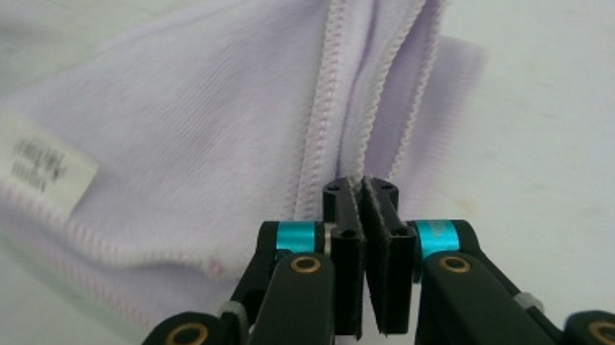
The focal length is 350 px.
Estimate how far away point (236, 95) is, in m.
0.176
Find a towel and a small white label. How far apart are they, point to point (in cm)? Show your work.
Towel: at (178, 139), depth ≈ 17.2 cm
Small white label: at (38, 163), depth ≈ 17.0 cm
Difference in the image plane ≈ 6.8 cm
Depth difference = 17.2 - 17.0 = 0.2 cm
Total distance = √(difference in the image plane² + depth difference²) = √(6.8² + 0.2²) = 6.8 cm
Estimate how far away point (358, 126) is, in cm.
14.1
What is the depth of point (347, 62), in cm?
15.1
